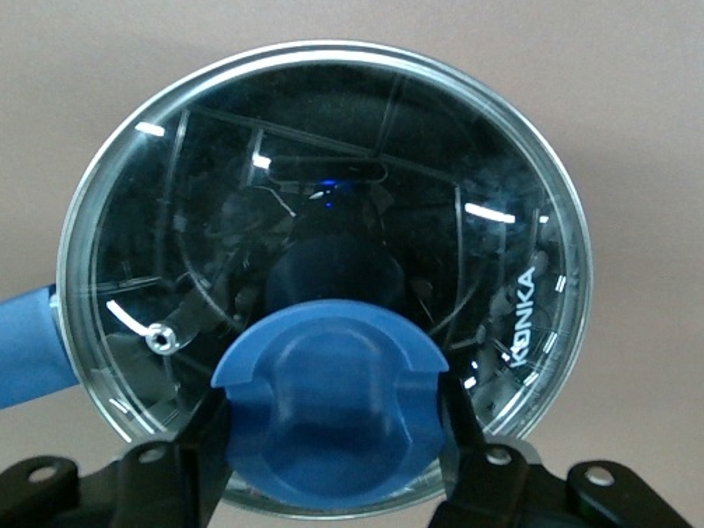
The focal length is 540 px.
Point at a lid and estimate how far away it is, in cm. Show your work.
Location: (290, 156)
Edges: (61, 241), (588, 238)
Size in pixels = √((588 - 61)² + (241 - 238)²) = 527 px
True size ≈ 16.8 cm
Depth = focal length × true size / size in pixels = 540 × 16.8 / 527 = 17.2 cm
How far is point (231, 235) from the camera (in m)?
0.182
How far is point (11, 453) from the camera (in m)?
0.292
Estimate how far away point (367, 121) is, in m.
0.178
